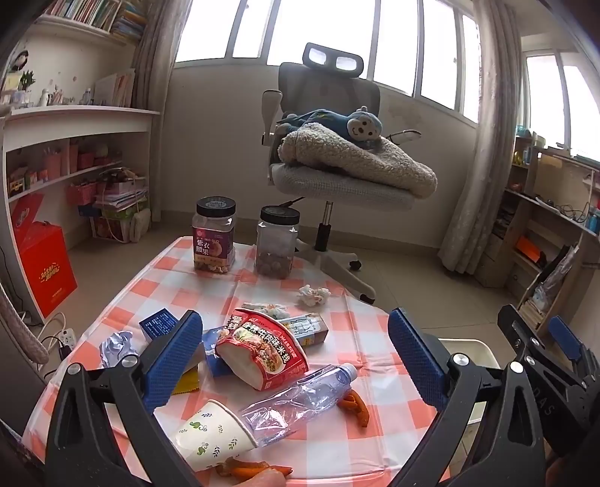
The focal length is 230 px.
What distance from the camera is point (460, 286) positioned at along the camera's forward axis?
1.213 m

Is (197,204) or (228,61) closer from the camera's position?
(197,204)

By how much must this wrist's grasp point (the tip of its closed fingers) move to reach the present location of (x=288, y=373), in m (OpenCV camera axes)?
(-0.010, 0.139, 0.156)

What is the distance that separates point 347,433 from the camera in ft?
0.764

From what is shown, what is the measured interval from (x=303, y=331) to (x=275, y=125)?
82.8 cm

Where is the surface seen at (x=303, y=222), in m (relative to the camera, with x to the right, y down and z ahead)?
(0.050, -0.162, 1.445)

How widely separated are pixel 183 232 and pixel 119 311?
1045 millimetres

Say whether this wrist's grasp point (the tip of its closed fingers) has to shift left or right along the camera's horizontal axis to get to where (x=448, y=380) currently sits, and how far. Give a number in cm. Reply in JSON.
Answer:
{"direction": "right", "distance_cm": 5.5}

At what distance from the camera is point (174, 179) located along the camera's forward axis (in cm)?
126.8

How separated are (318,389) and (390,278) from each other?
1047 millimetres

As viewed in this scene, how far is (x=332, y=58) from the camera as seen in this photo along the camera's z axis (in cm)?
86.1

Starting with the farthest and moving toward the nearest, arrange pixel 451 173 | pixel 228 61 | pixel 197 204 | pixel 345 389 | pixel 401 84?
pixel 451 173, pixel 401 84, pixel 228 61, pixel 197 204, pixel 345 389

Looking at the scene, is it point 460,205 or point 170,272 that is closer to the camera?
point 170,272

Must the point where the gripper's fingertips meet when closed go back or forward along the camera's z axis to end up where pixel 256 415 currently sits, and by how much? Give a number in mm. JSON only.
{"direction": "forward", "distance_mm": 84}

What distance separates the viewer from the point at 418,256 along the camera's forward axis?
1514mm

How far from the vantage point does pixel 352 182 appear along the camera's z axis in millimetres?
614

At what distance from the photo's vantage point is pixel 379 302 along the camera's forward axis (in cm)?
97.4

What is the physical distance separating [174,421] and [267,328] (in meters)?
0.196

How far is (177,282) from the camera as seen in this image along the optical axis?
477mm

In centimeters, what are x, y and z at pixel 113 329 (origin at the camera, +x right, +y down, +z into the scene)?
(-33.2, 14.8, 30.7)

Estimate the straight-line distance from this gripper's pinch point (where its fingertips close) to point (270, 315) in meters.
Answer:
0.301

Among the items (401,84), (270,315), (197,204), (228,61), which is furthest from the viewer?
(401,84)

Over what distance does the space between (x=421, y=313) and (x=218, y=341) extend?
0.955 metres

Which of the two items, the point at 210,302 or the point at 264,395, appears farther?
the point at 210,302

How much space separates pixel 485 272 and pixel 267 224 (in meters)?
1.608

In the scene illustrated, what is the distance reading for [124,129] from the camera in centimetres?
81.6

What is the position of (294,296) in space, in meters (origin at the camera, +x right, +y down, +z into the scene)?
(-0.002, 0.106, 0.507)
